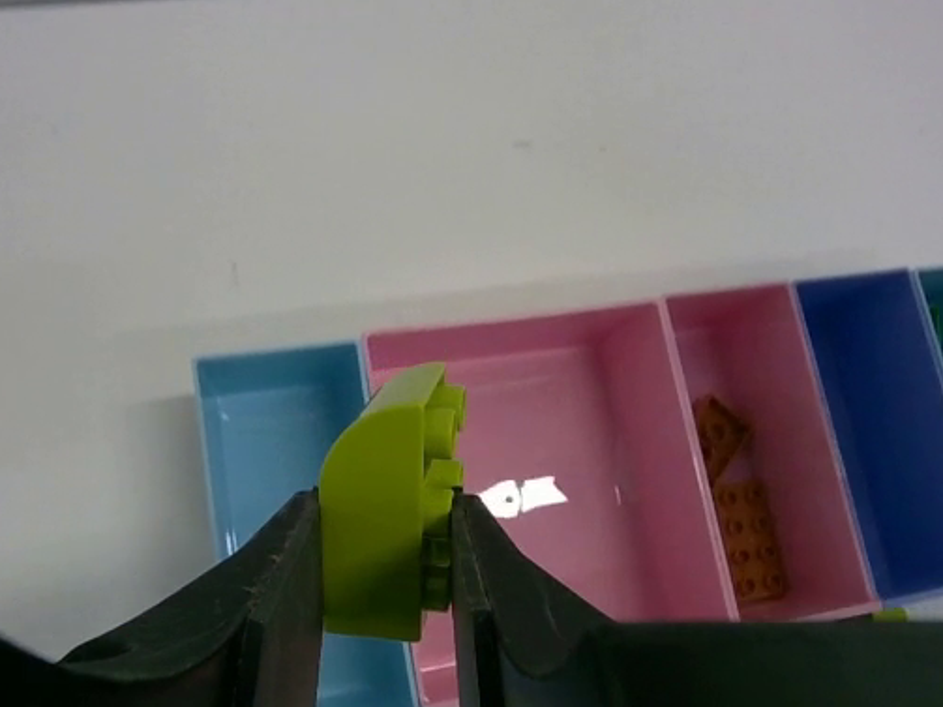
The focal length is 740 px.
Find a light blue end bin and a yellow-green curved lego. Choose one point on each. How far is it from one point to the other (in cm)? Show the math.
Light blue end bin: at (274, 411), depth ≈ 38.5 cm
Yellow-green curved lego: at (390, 477), depth ≈ 13.4 cm
Difference in the image plane ≈ 7.2 cm
Depth difference = 38.5 − 13.4 = 25.1 cm
Straight-line distance = √(difference in the image plane² + depth difference²) = √(7.2² + 25.1²) = 26.1 cm
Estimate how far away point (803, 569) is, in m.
0.39
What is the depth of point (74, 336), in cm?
37.9
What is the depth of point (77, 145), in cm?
40.1
